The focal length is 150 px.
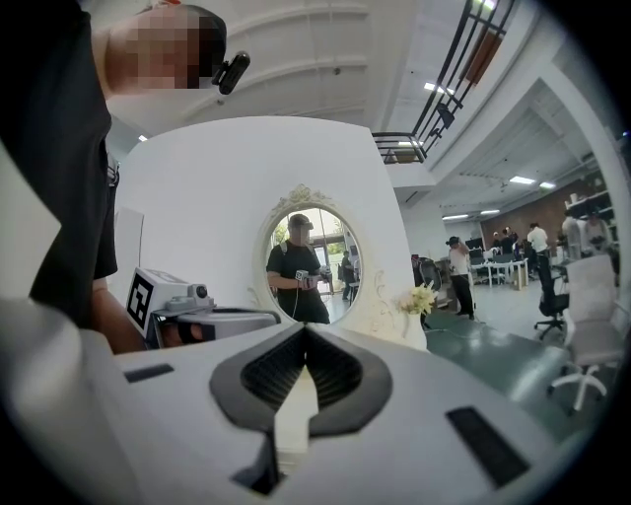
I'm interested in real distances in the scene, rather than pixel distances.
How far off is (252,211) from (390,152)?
302.0cm

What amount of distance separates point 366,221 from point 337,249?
7.30 inches

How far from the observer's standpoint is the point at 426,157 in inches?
79.75

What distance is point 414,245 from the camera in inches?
125.10

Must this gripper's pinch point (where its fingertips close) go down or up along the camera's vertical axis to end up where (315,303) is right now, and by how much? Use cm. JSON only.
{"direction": "down", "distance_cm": 18.8}

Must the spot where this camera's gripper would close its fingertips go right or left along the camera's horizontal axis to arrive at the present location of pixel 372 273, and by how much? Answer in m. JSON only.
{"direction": "right", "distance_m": 0.260}

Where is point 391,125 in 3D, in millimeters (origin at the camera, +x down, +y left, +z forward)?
(-3221, -2032, 2843)

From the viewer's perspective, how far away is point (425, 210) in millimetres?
3178

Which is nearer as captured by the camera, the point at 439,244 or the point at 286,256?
the point at 286,256

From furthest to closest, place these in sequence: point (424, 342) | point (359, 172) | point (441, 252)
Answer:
point (441, 252) → point (359, 172) → point (424, 342)

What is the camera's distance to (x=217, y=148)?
2.745 ft

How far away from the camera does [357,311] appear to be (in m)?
0.590

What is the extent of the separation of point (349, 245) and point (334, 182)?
1.043ft

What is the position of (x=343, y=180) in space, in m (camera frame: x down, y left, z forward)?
(-0.363, -0.158, 0.696)

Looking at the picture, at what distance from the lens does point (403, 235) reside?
645 mm

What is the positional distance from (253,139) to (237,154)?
0.148 metres

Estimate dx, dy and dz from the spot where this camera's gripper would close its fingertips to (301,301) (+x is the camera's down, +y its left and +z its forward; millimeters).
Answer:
(180, 44, 581)

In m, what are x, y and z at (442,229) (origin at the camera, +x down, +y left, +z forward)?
(-0.584, -3.307, 3.061)

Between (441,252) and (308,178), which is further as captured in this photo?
(441,252)

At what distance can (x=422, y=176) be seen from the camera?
2.018 metres

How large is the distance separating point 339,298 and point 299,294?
0.625 ft

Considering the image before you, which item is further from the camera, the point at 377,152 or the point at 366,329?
the point at 377,152

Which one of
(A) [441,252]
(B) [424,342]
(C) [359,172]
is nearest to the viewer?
(B) [424,342]

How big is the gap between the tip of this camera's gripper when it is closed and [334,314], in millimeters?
607

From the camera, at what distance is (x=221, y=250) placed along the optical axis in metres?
0.714

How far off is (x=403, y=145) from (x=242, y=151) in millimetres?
3125

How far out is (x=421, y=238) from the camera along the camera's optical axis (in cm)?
315.8
